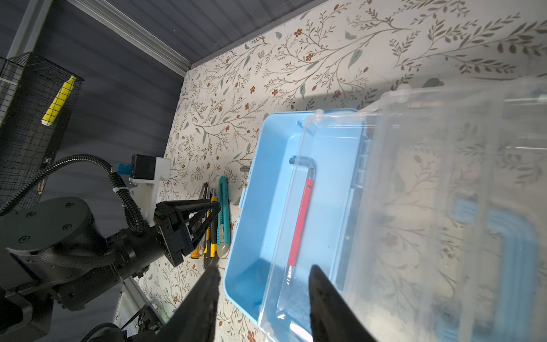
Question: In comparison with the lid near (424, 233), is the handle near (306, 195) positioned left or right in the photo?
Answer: left

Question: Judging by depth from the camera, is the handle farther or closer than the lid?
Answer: farther

